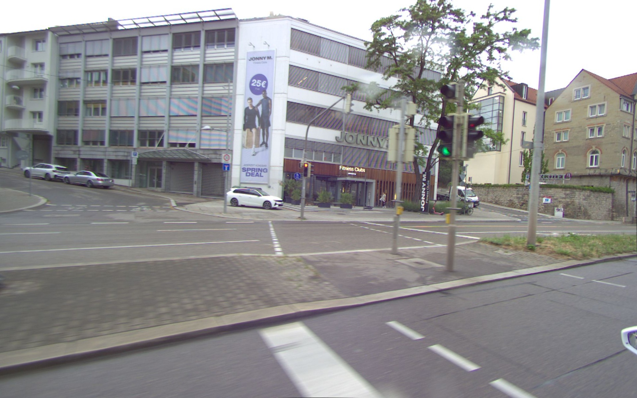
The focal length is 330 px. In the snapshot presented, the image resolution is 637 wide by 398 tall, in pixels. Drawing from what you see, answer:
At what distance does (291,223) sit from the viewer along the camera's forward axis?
16103mm

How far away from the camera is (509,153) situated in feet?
165

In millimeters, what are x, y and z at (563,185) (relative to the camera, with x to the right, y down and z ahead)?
(29705, -1899, 39971)

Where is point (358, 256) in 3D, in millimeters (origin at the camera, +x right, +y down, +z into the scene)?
(831, 1195, 7310)

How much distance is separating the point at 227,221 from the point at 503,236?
11.8m

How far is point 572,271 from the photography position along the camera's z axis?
23.5 ft

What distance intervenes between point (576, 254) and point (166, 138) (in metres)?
35.0

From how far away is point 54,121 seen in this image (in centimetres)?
3817

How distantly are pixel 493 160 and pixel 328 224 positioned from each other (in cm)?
4338

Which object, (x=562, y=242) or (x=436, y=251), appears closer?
(x=436, y=251)

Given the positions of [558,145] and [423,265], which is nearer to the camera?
[423,265]

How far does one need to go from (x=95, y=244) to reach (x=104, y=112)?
35342 millimetres

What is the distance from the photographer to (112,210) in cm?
1784

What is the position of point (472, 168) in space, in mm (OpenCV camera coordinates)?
(24686, -5072, 53151)

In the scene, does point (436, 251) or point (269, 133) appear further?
point (269, 133)

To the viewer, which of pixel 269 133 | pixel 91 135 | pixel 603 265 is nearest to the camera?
pixel 603 265

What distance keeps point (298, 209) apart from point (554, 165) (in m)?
46.4

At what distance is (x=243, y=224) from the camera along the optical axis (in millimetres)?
14726

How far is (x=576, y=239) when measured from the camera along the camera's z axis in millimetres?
10145

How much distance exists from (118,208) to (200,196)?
37.0ft

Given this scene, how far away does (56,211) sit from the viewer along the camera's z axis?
16.4m

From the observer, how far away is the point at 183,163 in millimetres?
37009

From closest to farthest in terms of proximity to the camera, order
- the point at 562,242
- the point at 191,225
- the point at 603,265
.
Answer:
the point at 603,265 < the point at 562,242 < the point at 191,225
